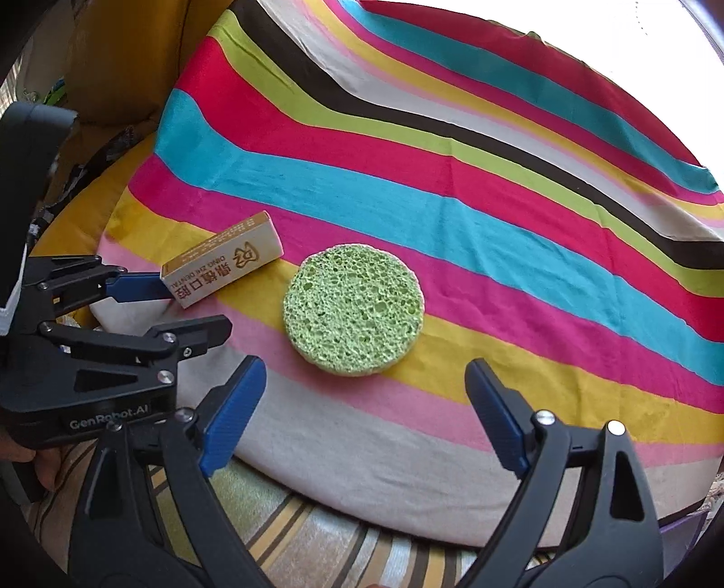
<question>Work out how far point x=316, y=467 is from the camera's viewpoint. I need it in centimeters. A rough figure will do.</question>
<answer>12 centimeters.</answer>
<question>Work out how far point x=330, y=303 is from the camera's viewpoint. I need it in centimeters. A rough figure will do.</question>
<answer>15 centimeters.</answer>
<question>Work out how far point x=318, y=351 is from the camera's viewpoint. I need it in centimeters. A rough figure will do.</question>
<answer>14 centimeters.</answer>
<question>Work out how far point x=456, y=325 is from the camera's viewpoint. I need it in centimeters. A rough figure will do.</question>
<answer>16 centimeters.</answer>
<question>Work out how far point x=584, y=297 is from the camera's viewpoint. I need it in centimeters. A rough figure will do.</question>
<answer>17 centimeters.</answer>
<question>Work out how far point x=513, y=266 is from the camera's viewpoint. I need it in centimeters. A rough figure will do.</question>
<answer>18 centimeters.</answer>
